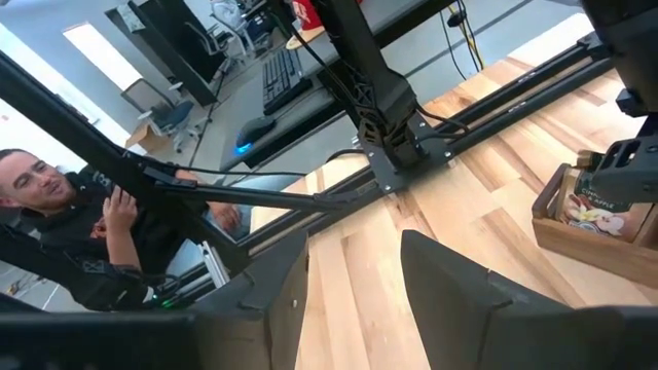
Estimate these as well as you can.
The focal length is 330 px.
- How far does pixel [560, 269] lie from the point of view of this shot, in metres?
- 0.345 m.
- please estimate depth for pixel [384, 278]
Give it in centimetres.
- 45.7 cm.
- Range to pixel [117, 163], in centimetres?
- 46.1 cm.
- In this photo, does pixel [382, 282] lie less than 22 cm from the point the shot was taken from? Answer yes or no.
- No.
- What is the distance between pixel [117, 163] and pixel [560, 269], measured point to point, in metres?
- 0.562 m.
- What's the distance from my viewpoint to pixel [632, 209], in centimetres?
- 28.5 cm.
